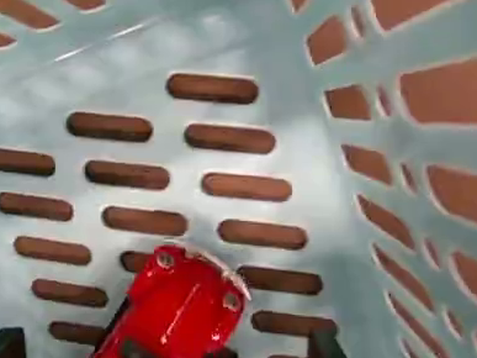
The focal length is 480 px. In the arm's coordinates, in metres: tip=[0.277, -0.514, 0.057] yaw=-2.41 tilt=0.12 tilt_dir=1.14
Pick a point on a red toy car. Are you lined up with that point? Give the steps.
Red toy car: at (149, 354)
Spot straight below the gripper: (179, 311)
Offset right in the image ≈ -0.010 m
Offset up in the image ≈ -0.016 m
Image right, in the arm's axes = (cos(yaw), sin(yaw)) = (cos(-2.41), sin(-2.41)) = (-0.744, -0.668)
Image up, in the arm's axes = (-sin(yaw), cos(yaw)) = (0.668, -0.744)
Move = offset right * image right + offset up * image up = -0.010 * (-0.744, -0.668) + (-0.016) * (0.668, -0.744) = (-0.003, 0.019) m
Goal = tip + move = (0.277, -0.514) + (-0.003, 0.019) = (0.274, -0.495) m
Distance to move = sqrt((-0.003)^2 + 0.019^2) = 0.019 m
Lined up (within 0.02 m)? 0.019 < 0.02, so yes
